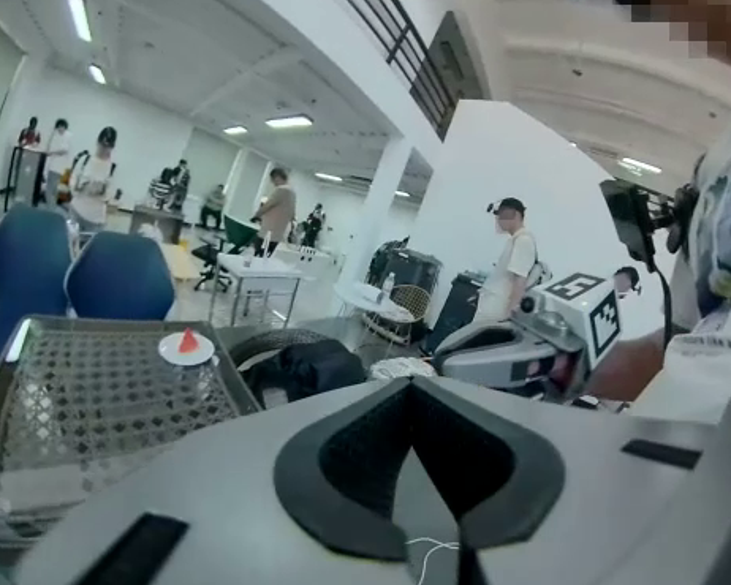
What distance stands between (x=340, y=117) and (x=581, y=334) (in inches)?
152.11

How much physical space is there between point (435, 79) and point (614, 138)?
5052 mm

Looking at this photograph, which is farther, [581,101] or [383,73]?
[581,101]

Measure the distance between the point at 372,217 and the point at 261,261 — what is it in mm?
1327

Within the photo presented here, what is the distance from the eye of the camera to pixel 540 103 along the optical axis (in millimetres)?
3673

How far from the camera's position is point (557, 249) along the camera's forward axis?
7.179 ft

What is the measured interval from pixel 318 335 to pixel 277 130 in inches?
197.52

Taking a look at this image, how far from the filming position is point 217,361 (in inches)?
25.85

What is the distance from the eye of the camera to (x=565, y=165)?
6.663 feet

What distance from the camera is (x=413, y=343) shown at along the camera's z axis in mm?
2855

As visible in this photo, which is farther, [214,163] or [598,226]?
[214,163]

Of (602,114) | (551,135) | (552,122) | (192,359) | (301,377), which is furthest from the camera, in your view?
(552,122)

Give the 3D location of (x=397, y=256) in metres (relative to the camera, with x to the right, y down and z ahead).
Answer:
(0.365, -0.405, 2.675)

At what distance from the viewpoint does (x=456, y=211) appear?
113.91 inches

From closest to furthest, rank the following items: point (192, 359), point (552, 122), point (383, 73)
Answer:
point (192, 359), point (383, 73), point (552, 122)

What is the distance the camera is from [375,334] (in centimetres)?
284.3

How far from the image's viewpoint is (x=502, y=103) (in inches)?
96.55

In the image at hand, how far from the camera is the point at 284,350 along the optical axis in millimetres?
925

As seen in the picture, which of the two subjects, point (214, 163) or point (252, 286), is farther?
point (214, 163)

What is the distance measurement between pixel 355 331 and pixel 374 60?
2872 mm

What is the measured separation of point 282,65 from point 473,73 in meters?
4.670

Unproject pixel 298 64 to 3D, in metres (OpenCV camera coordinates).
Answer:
(-0.848, -2.437, 1.918)

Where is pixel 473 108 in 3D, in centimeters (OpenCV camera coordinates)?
(157.4, -279.4, 272.7)
